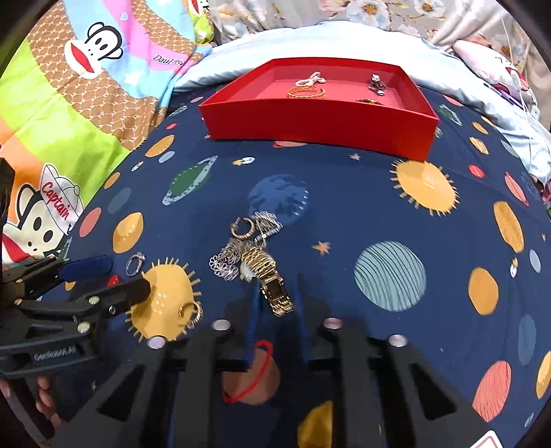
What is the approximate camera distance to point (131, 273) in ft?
0.491

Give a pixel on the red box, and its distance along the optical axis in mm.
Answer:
(310, 121), 176 mm

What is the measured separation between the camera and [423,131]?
0.137 meters

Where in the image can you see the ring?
[134, 264]

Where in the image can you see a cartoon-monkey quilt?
[69,103]

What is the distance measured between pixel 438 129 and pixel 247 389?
0.331m

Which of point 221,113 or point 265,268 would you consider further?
point 221,113

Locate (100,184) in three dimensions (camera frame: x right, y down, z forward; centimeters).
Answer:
(-33.7, -9.1, 29.6)

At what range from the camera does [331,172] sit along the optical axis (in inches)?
6.78

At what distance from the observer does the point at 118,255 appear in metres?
0.164

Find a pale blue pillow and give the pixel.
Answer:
[310, 38]

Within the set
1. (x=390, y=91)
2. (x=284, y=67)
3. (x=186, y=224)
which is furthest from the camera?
(x=284, y=67)

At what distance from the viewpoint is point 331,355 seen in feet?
0.215

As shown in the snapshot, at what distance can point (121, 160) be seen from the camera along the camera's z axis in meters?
0.328

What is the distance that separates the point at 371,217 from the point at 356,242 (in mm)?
24

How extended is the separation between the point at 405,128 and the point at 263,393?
220 millimetres

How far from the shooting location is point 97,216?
0.683 ft

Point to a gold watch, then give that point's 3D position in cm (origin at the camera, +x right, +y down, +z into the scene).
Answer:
(272, 286), at (-0.2, 3.0, 11.7)

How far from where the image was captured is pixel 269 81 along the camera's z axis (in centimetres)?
31.9

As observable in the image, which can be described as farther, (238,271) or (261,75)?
(261,75)

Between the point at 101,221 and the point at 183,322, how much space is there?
19.1cm

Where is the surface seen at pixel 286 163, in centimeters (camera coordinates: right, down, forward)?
(0.8, -6.2, 18.7)
